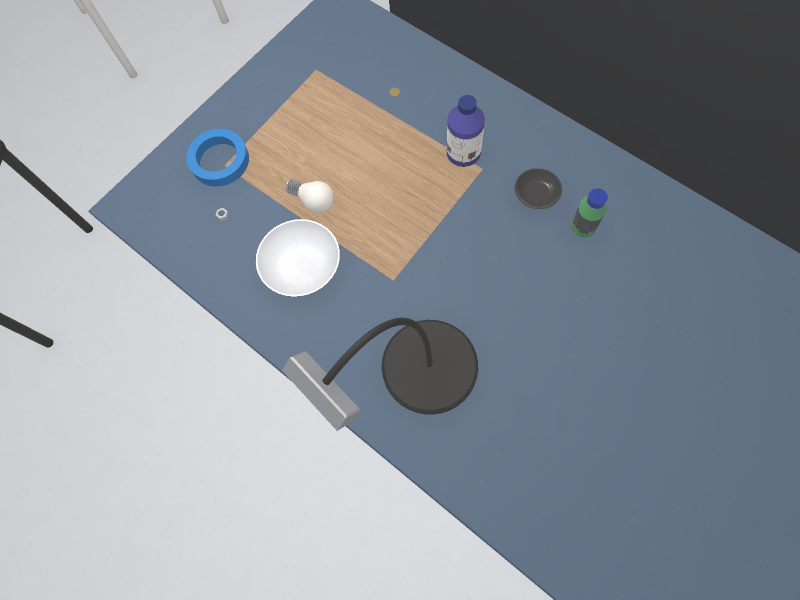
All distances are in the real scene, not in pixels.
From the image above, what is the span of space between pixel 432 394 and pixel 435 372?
0.036m

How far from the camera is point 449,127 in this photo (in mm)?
1061

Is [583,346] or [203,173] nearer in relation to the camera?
[583,346]

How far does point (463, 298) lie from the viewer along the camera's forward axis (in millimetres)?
1051

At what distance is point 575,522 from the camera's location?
918mm

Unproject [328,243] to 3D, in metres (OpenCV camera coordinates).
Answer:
(-0.124, -0.098, 1.080)

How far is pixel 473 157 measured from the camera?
3.673ft

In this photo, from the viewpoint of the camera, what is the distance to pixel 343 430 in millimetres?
1714

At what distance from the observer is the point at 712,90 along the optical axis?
1.128 meters

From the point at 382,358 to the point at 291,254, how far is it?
25.2cm

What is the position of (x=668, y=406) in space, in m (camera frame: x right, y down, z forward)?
(0.417, 0.166, 0.971)

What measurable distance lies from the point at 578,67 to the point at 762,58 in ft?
1.214

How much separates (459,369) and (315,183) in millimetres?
406

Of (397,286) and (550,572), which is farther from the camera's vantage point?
(397,286)

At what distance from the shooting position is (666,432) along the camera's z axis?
957 mm

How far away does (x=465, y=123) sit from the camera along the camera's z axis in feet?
3.406

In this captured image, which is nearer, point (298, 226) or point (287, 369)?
point (287, 369)
